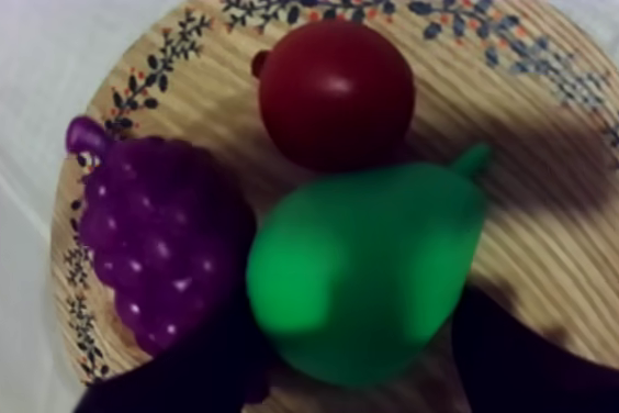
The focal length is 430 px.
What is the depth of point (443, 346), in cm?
17.0
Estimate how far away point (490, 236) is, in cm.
16.0
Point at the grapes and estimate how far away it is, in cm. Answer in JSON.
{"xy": [162, 247], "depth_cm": 13.1}
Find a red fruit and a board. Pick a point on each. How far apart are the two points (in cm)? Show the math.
Red fruit: pixel (331, 93), depth ≈ 11.9 cm
Board: pixel (596, 275), depth ≈ 15.0 cm
Gap across the image ≈ 12.1 cm
Depth gap = 15.0 − 11.9 = 3.1 cm
Distance = √(gap across the image² + depth gap²) = √(12.1² + 3.1²) = 12.5 cm
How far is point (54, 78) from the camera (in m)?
0.20
